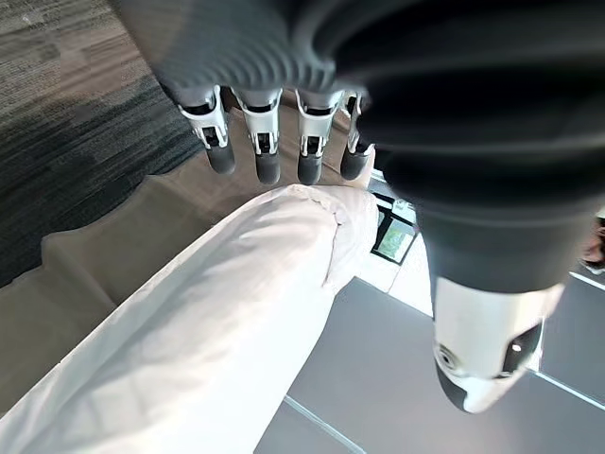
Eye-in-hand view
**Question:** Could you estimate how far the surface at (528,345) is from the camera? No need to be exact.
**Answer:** approximately 8 cm

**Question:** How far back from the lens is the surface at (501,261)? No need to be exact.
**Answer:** approximately 7 cm

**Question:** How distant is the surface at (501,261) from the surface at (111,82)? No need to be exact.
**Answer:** approximately 86 cm

